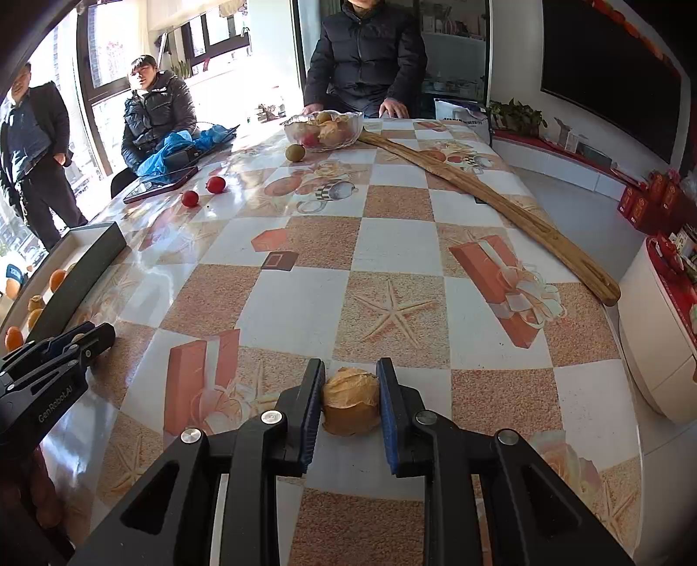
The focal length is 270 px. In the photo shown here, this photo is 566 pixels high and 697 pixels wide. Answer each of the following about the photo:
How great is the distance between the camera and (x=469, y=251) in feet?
0.602

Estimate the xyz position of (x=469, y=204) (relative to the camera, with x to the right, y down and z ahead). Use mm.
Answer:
(112, -89, 228)

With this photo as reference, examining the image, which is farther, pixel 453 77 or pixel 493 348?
pixel 453 77

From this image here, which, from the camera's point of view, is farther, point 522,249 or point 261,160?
point 261,160

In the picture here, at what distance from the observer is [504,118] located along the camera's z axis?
4.649 ft

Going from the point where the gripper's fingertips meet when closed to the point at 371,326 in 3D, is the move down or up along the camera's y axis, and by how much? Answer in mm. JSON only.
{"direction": "up", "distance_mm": 21}

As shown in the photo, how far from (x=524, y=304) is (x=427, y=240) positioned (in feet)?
0.284

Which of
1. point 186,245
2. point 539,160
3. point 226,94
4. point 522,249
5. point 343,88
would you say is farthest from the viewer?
point 539,160

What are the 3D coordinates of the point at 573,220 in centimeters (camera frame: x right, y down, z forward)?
(132.1, -45.8, 115.0)

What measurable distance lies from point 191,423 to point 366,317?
0.376ft

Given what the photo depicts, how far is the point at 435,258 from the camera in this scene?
18.0 centimetres

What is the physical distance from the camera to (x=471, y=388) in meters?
0.118

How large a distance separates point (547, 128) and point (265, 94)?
1.994m

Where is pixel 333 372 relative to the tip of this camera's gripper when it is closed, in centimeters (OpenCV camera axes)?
(-1.0, 0.0, 0.1)

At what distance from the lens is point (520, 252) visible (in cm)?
17.8

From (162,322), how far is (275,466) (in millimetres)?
151

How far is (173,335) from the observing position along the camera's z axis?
5.86 inches

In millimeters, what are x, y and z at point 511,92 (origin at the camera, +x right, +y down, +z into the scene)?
(1157, -1481, 1253)

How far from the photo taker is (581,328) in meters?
0.127

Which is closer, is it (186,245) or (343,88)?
(186,245)

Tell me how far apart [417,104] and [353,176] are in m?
1.011

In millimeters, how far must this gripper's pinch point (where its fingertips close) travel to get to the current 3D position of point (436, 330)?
51

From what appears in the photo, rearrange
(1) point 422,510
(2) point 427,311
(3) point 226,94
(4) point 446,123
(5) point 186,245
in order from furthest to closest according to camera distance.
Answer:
(3) point 226,94
(4) point 446,123
(5) point 186,245
(2) point 427,311
(1) point 422,510

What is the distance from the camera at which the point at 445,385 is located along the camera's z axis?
0.121m

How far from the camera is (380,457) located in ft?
0.330

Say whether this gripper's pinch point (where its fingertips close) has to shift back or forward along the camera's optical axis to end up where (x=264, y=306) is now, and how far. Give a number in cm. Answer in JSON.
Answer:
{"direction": "forward", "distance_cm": 3.1}

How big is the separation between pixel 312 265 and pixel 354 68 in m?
1.166
